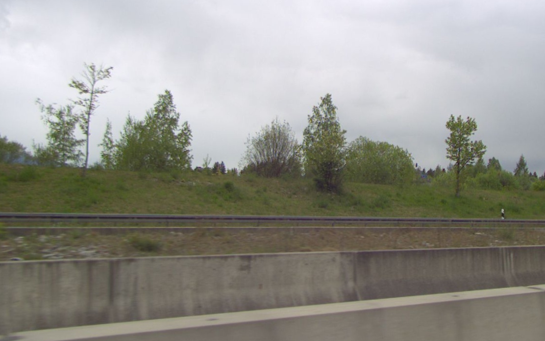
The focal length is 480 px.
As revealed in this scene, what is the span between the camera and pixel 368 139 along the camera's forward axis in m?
52.8

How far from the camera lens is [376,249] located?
780 cm

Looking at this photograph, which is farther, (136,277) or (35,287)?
(136,277)

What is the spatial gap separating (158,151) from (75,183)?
8.81 metres

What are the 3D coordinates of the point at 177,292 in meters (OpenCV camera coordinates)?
(-1.16, 1.45, 5.96)

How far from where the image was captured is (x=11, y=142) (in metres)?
29.3

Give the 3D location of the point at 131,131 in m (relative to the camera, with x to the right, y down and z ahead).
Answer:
(-9.06, -2.39, 32.42)

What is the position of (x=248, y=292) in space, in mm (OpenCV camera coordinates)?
(-323, 1572, 6402)

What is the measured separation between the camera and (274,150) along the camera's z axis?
121 feet

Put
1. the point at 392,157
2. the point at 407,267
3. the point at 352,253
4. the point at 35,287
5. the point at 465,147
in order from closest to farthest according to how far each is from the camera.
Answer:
the point at 35,287
the point at 352,253
the point at 407,267
the point at 465,147
the point at 392,157

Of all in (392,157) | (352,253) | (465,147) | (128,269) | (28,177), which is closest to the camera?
(128,269)

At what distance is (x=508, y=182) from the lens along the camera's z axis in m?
65.8

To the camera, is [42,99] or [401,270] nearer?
[401,270]

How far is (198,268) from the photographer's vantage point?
616 centimetres

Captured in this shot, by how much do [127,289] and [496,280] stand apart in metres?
6.48

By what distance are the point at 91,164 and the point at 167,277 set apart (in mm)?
23906

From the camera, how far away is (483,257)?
8528mm

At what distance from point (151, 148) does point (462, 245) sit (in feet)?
86.6

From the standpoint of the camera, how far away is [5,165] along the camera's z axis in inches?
1025

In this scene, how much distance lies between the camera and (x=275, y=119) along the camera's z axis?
1475 inches

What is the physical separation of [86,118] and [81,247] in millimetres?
27910

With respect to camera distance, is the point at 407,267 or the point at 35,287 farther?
the point at 407,267

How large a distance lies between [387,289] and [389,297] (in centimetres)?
14
